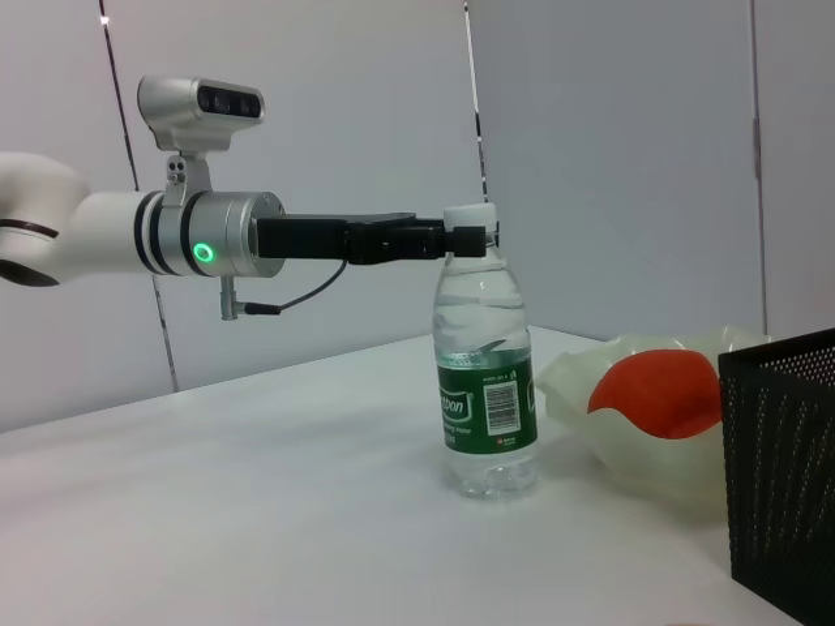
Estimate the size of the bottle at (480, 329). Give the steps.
True span ≈ 17.8 cm
Opposite edges: (468, 206), (497, 497)
Span in pixels = √((497 − 468)² + (497 − 206)²) = 292 px
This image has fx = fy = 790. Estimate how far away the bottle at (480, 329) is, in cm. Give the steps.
Distance = focal length × true span ÷ span in pixels = 790 × 17.8 ÷ 292 = 48.2 cm
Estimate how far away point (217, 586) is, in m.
0.43
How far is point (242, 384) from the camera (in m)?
0.86
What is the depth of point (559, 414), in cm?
49.1
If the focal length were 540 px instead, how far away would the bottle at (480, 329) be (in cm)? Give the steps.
Distance = focal length × true span ÷ span in pixels = 540 × 17.8 ÷ 292 = 32.9 cm
